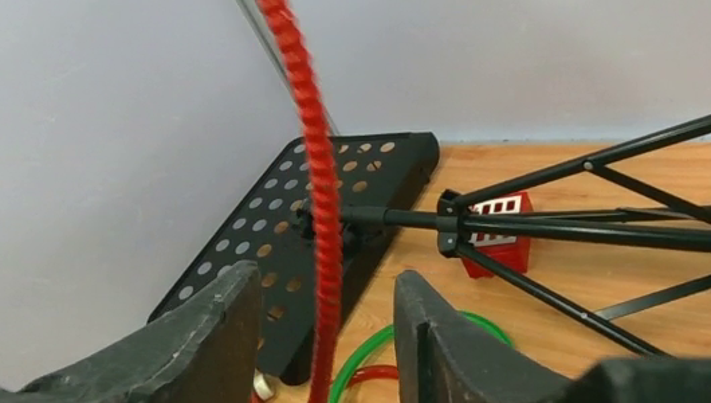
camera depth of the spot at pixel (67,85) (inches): 28.6
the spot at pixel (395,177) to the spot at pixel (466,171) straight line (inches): 4.0
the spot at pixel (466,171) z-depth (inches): 31.3
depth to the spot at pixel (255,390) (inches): 24.4
